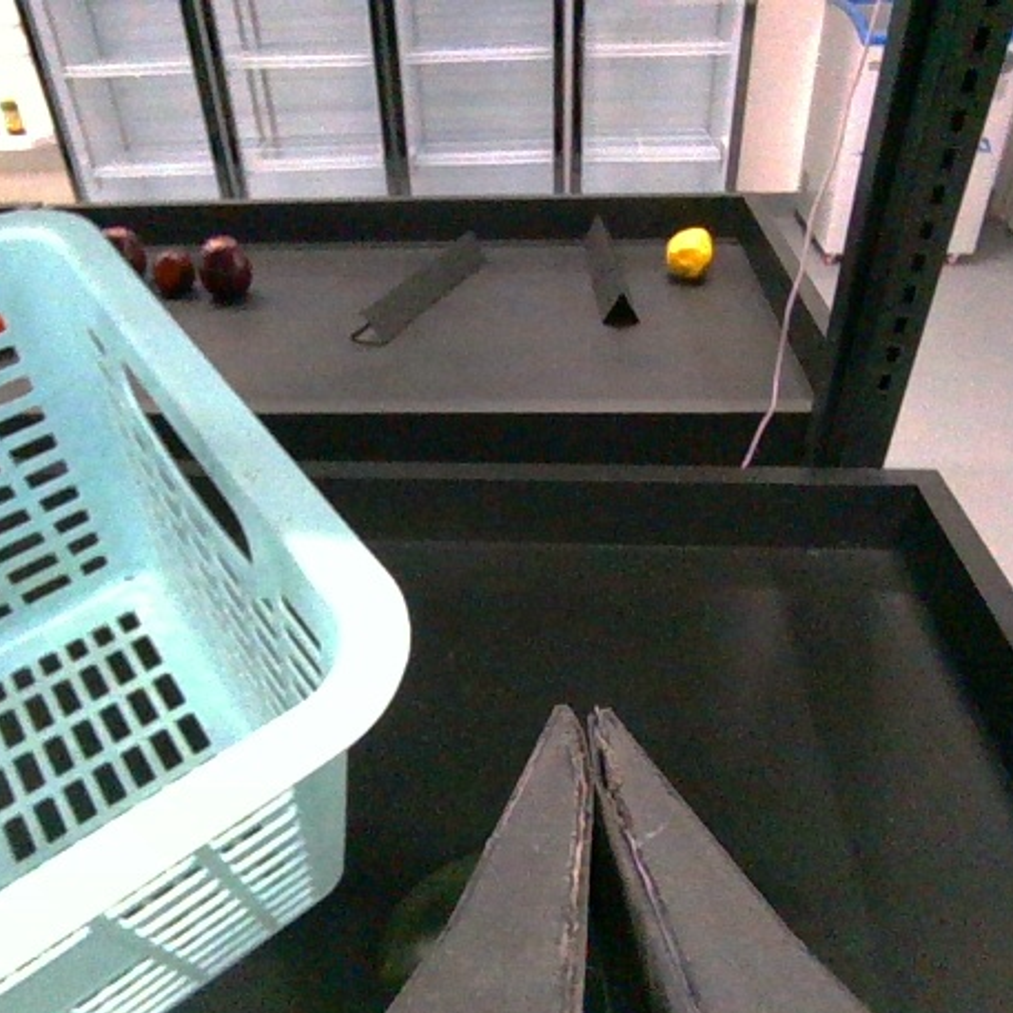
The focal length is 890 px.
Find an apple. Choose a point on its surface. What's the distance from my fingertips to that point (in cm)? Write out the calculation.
Where the fingertips would meet: pixel (579, 740), depth: about 10.0 cm
Apple: pixel (227, 271), depth: about 122.9 cm
Ahead = object depth - fingertip depth = 122.9 - 10.0 = 112.9 cm
Right of the fingertips: about -40.3 cm
Down from the fingertips: about -40.1 cm
Straight-line distance = sqrt(ahead^2 + right^2 + down^2) = sqrt(112.9^2 + (-40.3)^2 + (-40.1)^2) = 126.4 cm
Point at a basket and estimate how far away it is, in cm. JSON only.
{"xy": [89, 703], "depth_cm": 41.1}
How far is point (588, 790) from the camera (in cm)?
8.3
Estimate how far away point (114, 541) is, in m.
0.430
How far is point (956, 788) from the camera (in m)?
0.572
